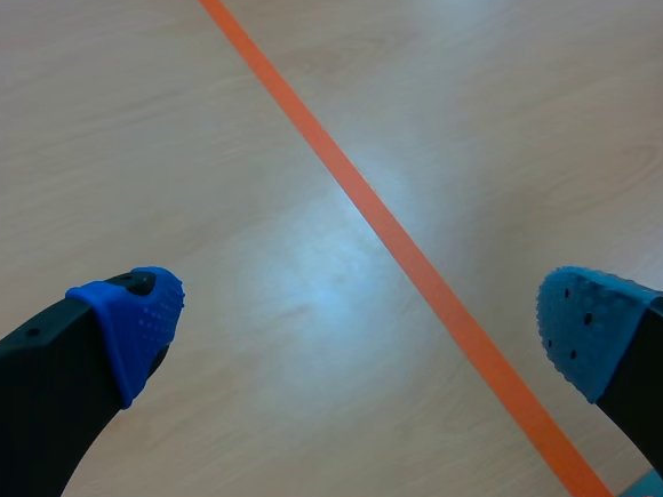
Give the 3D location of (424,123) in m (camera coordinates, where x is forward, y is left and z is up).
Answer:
(0.379, -0.077, 0.103)

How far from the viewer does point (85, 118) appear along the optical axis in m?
0.368

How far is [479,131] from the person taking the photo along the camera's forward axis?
1.234 ft

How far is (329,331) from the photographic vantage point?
28.1 centimetres

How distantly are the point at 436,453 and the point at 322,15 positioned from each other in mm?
408

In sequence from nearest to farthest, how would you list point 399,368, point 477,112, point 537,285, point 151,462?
point 151,462 → point 399,368 → point 537,285 → point 477,112

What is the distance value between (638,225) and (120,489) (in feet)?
1.255

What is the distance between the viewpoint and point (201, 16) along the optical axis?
44.4 centimetres

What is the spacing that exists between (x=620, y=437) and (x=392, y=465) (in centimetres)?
13.3

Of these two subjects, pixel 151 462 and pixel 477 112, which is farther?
pixel 477 112

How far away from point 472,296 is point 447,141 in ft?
0.456

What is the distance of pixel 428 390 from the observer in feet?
0.867

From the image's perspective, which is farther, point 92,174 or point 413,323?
point 92,174

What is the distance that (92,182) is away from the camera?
335mm

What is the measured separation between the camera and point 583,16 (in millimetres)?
466

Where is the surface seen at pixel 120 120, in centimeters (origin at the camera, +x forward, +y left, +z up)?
(36.8, 17.3, 10.5)

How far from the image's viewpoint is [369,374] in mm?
268

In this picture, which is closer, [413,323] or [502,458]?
[502,458]

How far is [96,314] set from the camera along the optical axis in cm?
8.2

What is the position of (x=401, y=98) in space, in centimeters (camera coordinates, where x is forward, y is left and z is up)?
(39.3, -6.1, 12.9)

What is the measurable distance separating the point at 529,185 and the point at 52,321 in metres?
0.344

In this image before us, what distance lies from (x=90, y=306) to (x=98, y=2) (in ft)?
1.594

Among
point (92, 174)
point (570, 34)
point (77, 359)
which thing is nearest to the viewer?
point (77, 359)
